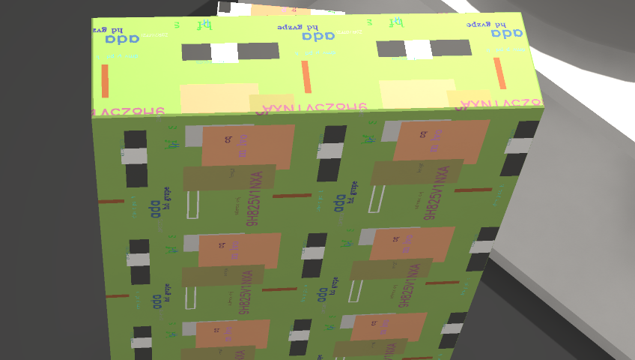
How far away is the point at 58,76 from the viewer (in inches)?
35.61

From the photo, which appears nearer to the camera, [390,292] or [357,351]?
[390,292]

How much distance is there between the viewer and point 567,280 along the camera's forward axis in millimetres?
833

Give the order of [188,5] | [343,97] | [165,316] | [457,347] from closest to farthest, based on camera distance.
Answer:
[343,97] → [165,316] → [457,347] → [188,5]

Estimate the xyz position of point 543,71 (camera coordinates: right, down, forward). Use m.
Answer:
(0.122, -0.059, 0.710)

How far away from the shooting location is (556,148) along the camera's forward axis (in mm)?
893

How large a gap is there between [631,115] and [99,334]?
33.9cm

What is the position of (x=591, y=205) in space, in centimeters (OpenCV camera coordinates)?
(18.2, 1.7, 86.9)

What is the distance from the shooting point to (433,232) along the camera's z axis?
0.603 metres

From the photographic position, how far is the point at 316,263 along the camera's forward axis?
615 mm

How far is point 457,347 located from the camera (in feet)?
2.662

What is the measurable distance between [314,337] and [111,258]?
0.132 metres

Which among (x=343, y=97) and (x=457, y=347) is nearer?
(x=343, y=97)

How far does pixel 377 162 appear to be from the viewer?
21.73 inches

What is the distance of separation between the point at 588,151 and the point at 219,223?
39.2 cm

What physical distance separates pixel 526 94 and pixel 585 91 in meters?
0.181

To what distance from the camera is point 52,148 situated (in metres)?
0.869

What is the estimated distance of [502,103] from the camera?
530 mm

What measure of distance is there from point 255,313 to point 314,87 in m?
0.163

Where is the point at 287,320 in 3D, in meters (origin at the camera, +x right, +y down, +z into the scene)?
(-0.015, 0.071, 0.658)

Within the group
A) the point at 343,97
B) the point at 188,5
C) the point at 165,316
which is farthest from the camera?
the point at 188,5

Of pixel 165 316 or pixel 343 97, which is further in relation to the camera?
pixel 165 316

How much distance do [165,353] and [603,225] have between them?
13.00 inches
